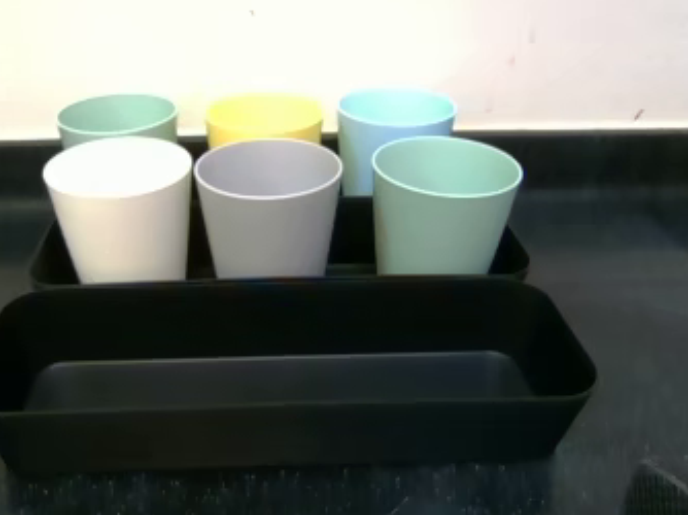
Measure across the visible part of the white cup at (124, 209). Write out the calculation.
True size ≈ 6.6 cm
Edge pixels: (55, 212), (187, 207)
Size in pixels = √((187 - 55)² + (212 - 207)²) = 132 px
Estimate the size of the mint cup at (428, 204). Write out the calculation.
True size ≈ 6.5 cm
Edge pixels: (375, 204), (511, 204)
Size in pixels = 511 - 375 = 136 px
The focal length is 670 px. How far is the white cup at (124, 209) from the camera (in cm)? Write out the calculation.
Distance from the camera = focal length · true size / size in pixels = 670 · 6.6 / 132 = 33.5 cm
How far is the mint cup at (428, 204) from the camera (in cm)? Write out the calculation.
Distance from the camera = focal length · true size / size in pixels = 670 · 6.5 / 136 = 32.0 cm
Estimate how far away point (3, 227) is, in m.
0.473
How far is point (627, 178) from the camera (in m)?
0.494
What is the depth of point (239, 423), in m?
0.263
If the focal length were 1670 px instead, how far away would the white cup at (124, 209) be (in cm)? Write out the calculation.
Distance from the camera = focal length · true size / size in pixels = 1670 · 6.6 / 132 = 83.5 cm
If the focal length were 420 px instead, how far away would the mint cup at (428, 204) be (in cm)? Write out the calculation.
Distance from the camera = focal length · true size / size in pixels = 420 · 6.5 / 136 = 20.1 cm
